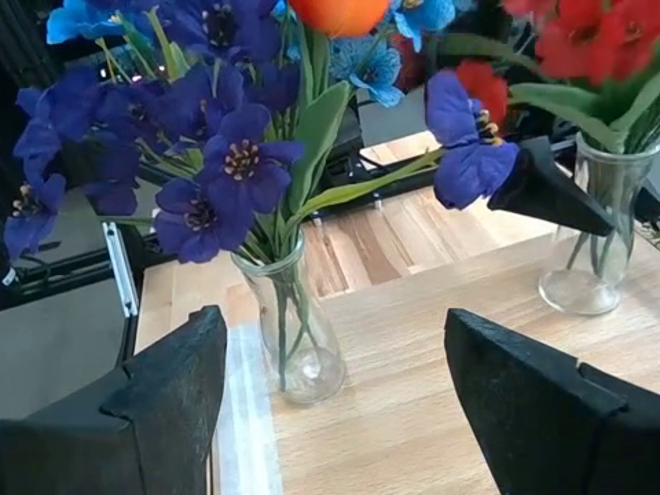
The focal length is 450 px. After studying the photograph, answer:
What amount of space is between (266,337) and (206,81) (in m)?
0.216

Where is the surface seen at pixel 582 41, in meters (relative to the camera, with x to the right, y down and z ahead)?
(0.109, -0.089, 0.198)

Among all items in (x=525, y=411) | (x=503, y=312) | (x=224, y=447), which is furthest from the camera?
(x=503, y=312)

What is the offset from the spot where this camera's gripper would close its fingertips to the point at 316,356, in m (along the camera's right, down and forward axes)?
(-0.014, 0.063, 0.223)

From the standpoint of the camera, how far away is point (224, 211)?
14.6 centimetres

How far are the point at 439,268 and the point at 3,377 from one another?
205.2 cm

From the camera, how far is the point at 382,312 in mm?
402

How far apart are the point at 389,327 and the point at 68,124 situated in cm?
29.5

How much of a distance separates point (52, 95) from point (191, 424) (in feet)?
0.456

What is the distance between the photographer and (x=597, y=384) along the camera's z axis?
70 millimetres

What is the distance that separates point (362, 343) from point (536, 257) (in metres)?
0.180

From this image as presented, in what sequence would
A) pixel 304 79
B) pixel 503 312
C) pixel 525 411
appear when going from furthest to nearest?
pixel 503 312 > pixel 304 79 > pixel 525 411

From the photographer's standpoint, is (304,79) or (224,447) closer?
(304,79)

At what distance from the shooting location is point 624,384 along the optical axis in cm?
7.1

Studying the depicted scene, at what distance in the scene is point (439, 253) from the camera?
658mm

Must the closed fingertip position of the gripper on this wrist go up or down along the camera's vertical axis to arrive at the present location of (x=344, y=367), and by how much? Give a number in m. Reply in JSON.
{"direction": "down", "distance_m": 0.078}

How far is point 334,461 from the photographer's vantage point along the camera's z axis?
0.308 m

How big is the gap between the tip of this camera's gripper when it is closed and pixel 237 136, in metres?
0.066

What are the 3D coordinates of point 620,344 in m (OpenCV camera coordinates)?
(0.213, 0.071, 0.339)

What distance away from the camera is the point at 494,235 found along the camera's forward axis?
26.17 inches

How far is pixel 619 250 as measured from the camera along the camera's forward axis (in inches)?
12.99

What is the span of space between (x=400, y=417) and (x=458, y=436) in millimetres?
40

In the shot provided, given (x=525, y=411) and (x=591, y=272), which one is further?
(x=591, y=272)

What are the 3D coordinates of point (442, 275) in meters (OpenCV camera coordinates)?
(0.104, 0.026, 0.423)

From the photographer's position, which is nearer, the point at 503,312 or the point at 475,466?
the point at 475,466

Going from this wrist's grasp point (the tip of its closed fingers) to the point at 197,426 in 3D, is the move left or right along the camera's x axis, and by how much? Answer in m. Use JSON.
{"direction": "left", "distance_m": 0.028}

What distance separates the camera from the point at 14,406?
1637mm
